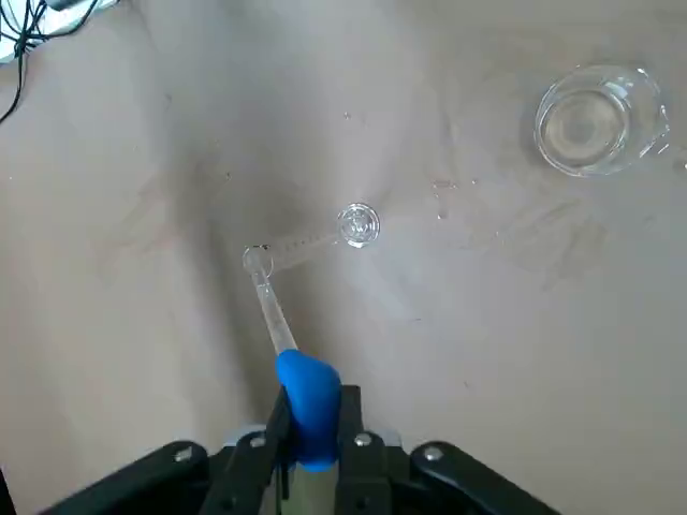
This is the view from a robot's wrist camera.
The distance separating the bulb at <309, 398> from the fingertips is 26mm.
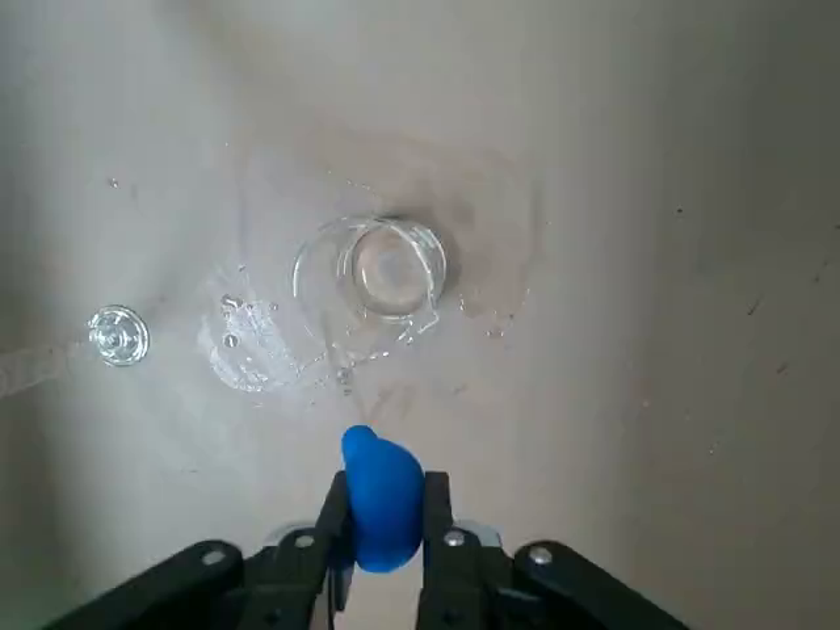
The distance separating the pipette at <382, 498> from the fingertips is 26mm.
